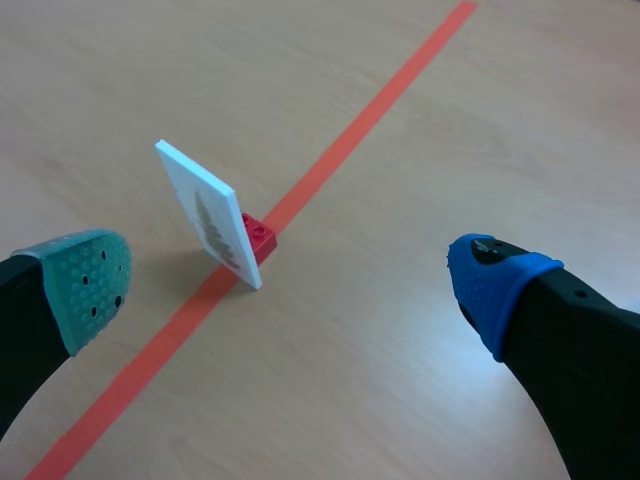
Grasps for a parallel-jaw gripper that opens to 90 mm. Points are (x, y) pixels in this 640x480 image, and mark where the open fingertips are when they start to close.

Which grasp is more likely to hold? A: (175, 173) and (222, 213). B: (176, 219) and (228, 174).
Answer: B

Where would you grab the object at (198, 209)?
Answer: [[160, 168], [260, 237]]

